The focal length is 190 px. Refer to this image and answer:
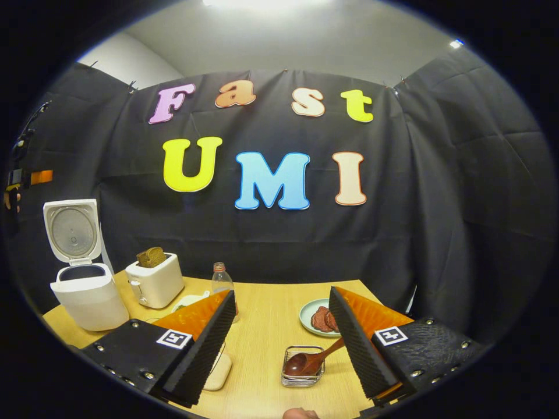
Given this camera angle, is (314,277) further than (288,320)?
Yes

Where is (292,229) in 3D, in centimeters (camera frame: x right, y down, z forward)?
(6.1, 10.6, 85.7)

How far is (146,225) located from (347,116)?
4.157 feet

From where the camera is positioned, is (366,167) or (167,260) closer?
(167,260)

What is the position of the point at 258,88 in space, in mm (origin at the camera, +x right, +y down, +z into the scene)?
(-115, -769, 830)

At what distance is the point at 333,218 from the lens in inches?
33.78

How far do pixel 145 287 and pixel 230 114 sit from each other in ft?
3.073

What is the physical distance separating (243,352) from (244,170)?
0.801 meters

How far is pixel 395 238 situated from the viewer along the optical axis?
0.839m

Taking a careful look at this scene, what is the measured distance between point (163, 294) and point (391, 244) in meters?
1.045

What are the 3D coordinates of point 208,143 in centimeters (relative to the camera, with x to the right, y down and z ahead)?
(-35.0, -37.0, 81.9)

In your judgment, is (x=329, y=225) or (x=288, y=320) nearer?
(x=288, y=320)

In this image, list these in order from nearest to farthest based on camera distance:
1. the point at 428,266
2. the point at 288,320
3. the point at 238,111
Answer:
1. the point at 288,320
2. the point at 428,266
3. the point at 238,111

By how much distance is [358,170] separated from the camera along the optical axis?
0.855 metres

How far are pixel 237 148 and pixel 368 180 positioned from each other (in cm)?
67.5

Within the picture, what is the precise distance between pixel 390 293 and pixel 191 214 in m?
1.174

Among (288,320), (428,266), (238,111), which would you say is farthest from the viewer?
(238,111)

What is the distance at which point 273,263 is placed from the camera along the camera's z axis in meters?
0.858

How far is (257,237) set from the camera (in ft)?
2.797

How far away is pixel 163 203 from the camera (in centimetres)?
80.7

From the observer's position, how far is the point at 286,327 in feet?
1.405

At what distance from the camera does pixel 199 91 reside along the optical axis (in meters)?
0.801

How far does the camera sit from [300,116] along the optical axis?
84.9 cm
